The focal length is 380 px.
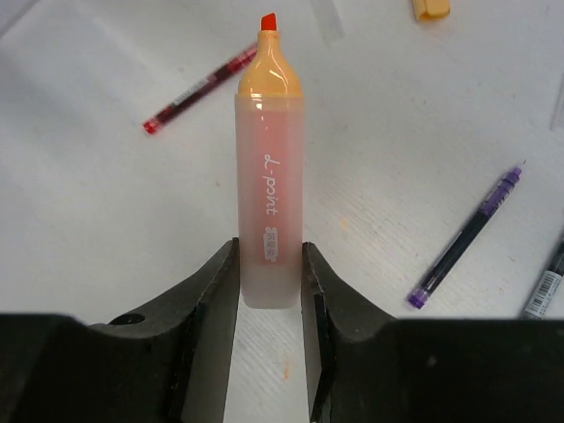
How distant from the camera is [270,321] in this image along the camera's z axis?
25.6cm

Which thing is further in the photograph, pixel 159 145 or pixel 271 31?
pixel 159 145

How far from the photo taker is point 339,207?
10.32 inches

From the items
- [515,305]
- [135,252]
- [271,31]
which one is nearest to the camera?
[271,31]

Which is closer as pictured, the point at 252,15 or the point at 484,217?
the point at 484,217

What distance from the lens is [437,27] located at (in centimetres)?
27.2

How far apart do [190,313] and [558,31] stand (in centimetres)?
32.0

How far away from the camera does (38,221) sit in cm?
28.4

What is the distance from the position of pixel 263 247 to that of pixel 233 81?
18.8cm

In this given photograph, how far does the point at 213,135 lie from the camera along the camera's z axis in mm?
279

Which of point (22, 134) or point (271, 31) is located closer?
point (271, 31)

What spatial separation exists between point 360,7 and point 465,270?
20.5cm

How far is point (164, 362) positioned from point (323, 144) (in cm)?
23.0

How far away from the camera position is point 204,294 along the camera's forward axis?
9.3 centimetres

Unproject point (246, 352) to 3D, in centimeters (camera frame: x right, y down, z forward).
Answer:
(-2.4, 9.5, 25.5)

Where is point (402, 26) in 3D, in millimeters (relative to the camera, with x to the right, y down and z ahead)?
(89, -136, 275)

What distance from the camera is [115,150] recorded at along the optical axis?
28.5 cm

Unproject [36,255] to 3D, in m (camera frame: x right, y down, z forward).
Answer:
(-0.182, 0.032, 0.280)

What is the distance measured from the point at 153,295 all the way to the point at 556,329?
0.27 meters

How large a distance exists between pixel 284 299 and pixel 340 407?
80 mm

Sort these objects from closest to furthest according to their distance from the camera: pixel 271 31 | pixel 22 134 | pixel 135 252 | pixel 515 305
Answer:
pixel 271 31, pixel 515 305, pixel 135 252, pixel 22 134

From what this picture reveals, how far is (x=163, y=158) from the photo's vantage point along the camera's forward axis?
0.919ft

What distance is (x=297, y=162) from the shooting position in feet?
0.43
